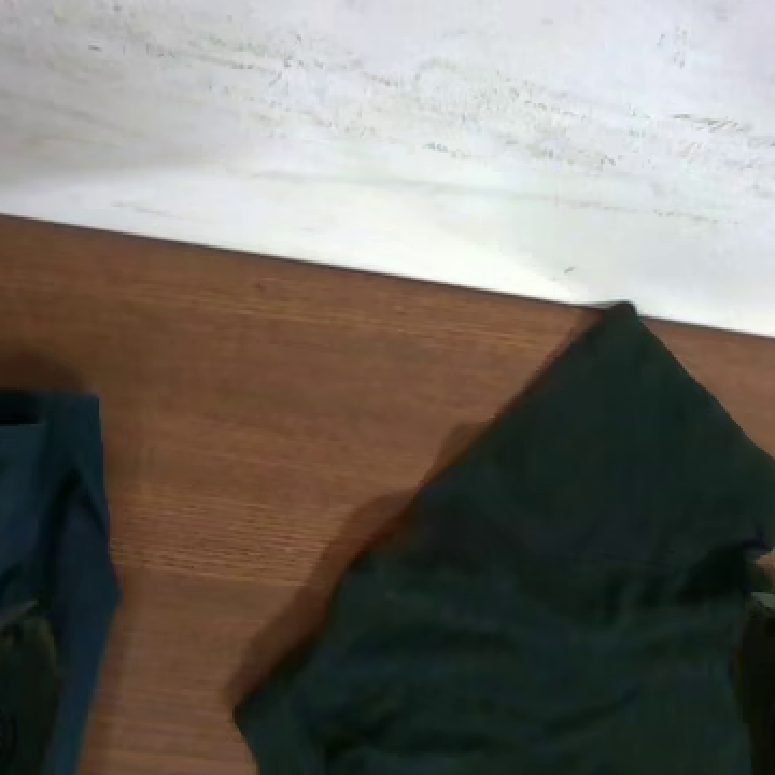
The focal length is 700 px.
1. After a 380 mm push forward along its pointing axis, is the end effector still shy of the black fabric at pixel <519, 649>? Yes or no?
no
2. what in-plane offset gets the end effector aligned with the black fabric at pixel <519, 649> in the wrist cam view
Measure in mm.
right: 53 / down: 165
